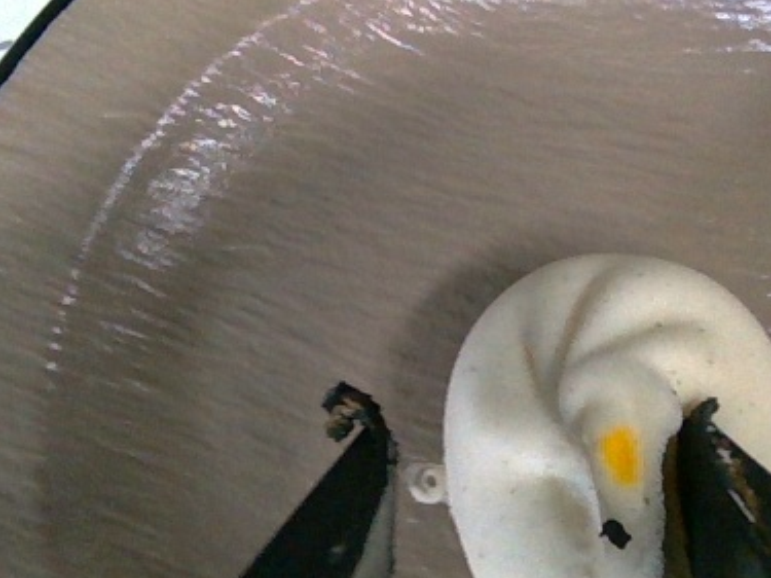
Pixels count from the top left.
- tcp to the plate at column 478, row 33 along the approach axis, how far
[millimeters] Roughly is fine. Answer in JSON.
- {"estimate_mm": 83}
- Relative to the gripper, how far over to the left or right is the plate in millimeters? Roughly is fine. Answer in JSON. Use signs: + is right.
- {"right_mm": -4}
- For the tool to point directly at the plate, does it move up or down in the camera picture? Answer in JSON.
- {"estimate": "up"}
